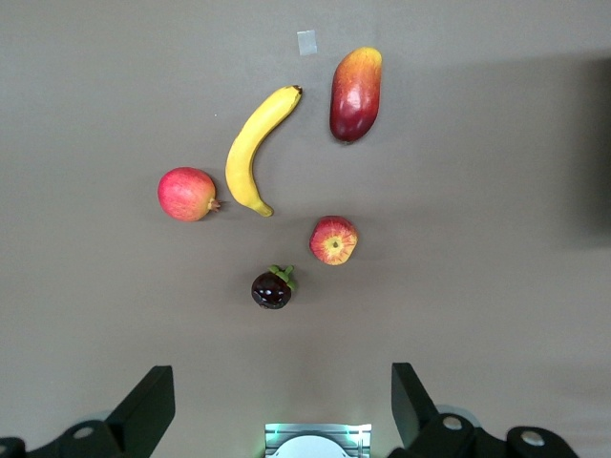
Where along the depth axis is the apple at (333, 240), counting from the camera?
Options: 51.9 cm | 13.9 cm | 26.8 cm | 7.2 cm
51.9 cm
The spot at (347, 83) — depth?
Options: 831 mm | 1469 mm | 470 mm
470 mm
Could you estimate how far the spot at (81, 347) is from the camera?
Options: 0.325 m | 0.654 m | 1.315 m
0.654 m
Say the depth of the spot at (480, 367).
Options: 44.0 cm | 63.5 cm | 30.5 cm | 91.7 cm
63.5 cm
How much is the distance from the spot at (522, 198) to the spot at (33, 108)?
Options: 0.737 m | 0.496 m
0.737 m
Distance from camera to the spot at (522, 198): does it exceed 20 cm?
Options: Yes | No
Yes
